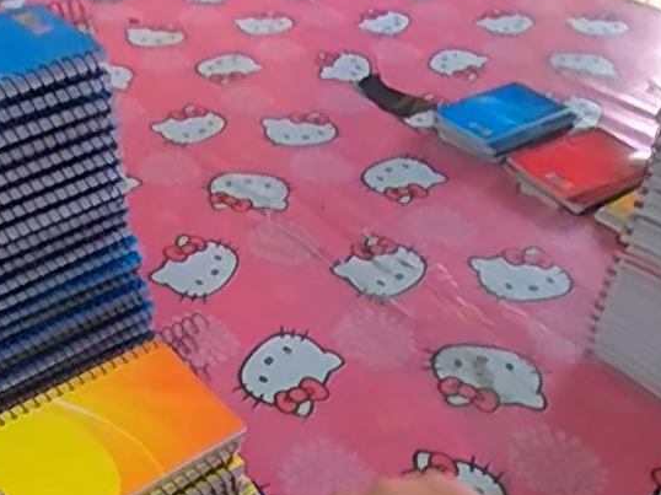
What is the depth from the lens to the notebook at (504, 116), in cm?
90.9
